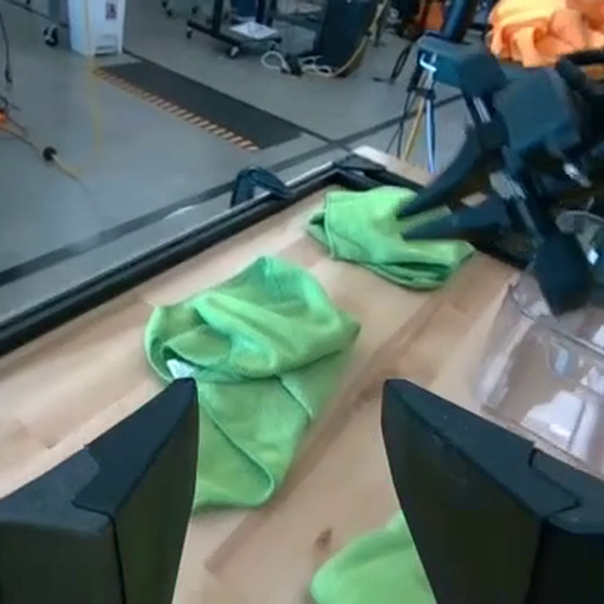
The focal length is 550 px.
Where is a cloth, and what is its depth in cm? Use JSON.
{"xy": [356, 225], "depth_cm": 63.1}
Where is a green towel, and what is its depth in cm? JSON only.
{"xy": [259, 336], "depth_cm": 44.4}
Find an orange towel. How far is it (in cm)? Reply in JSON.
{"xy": [542, 27], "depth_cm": 89.2}
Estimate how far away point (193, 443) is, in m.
0.096
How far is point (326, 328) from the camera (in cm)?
47.2
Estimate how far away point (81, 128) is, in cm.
288.8
